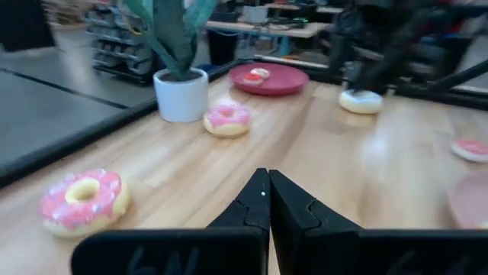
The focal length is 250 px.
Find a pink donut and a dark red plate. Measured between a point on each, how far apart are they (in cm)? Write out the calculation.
Pink donut: at (88, 198), depth ≈ 26.0 cm
Dark red plate: at (287, 80), depth ≈ 64.0 cm
Offset across the image ≈ 34.8 cm
Depth offset = 64.0 - 26.0 = 38.0 cm
Distance = √(offset across the image² + depth offset²) = √(34.8² + 38.0²) = 51.5 cm
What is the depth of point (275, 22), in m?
2.295
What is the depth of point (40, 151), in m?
0.333
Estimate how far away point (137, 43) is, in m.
2.927
